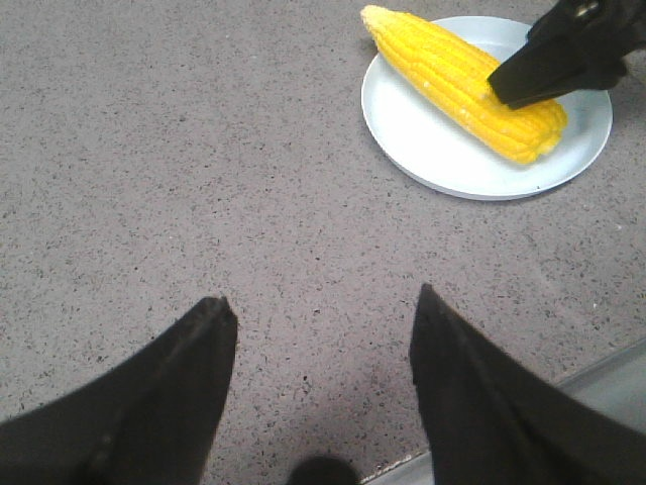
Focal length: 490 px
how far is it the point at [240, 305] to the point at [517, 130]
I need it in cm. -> 22.1
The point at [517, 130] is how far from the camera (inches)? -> 13.5
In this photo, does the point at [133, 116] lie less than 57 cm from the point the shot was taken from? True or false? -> true
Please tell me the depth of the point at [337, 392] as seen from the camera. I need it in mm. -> 291
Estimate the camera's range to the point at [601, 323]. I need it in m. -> 0.304
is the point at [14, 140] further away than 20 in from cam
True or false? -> false
